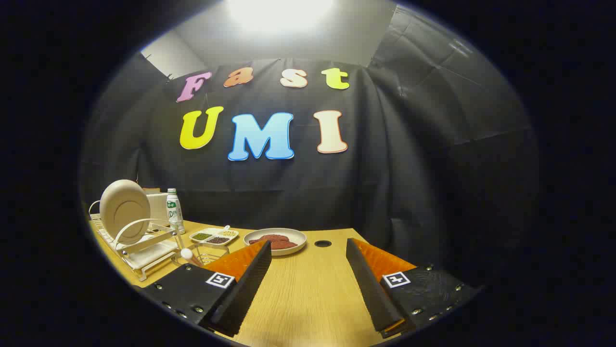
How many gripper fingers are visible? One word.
Two

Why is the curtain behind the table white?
It isn't white; it's black.

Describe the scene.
A gripper with two dark fingers reaches over a light wooden table in front of a black curtain with colorful letters on it. On the table are a round plate holding reddish-brown food, a tray with compartments, a bottle and a white rack holding a round plate. A bright light shines overhead.

how far away is the shallow dish near (x=275, y=240) from the camera in this shot
(in inches) Leave out the unit.
15.2

Report the depth value at the spot at pixel (x=387, y=242). (in inches) Leave out the unit.
27.9

Let me know the depth of the spot at pixel (x=200, y=220). (in inches) Leave out the unit.
26.2

please estimate depth for the spot at pixel (x=266, y=112)
(in inches) Leave out the unit.
32.3

